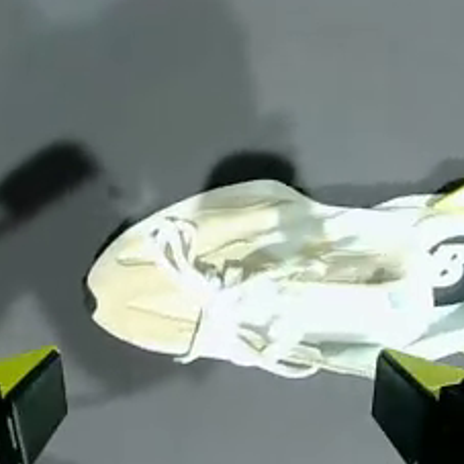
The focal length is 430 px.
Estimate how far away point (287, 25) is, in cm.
28.8
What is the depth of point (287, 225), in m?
0.241
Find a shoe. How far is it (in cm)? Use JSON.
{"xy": [268, 279], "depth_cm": 21.6}
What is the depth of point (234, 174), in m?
0.299
